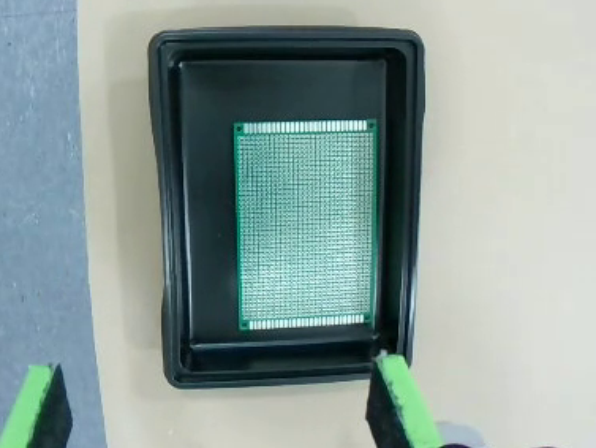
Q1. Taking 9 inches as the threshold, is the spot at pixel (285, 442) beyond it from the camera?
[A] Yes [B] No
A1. [A]

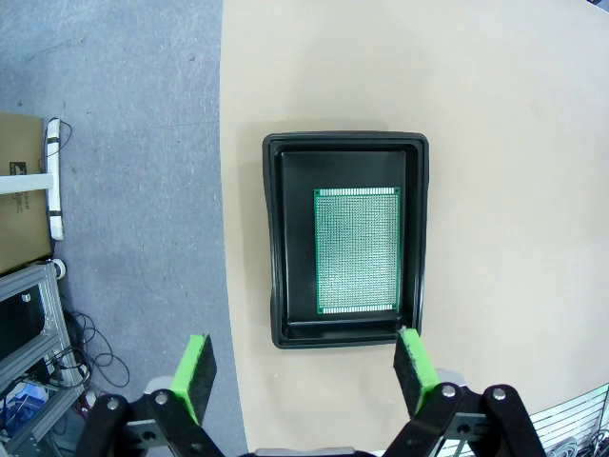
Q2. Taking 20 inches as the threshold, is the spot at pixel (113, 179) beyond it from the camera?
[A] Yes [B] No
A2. [A]

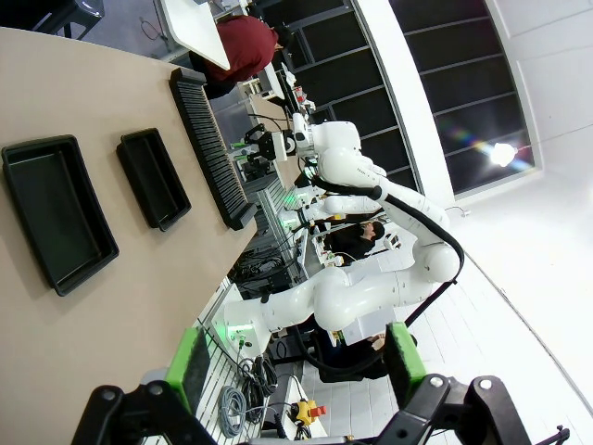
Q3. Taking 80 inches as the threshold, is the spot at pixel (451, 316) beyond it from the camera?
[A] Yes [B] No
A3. [A]

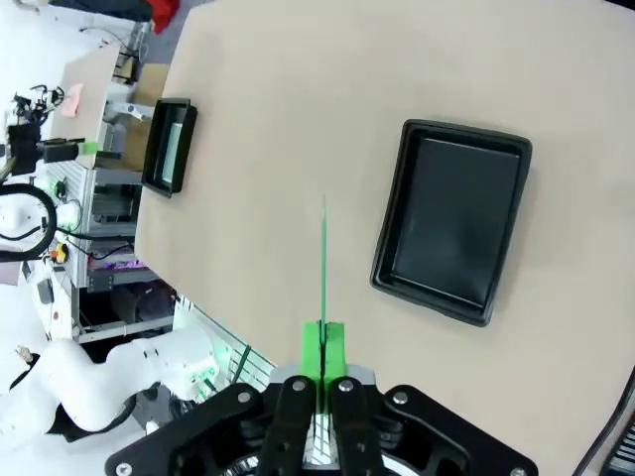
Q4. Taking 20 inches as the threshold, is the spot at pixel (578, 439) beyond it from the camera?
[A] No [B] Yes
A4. [A]

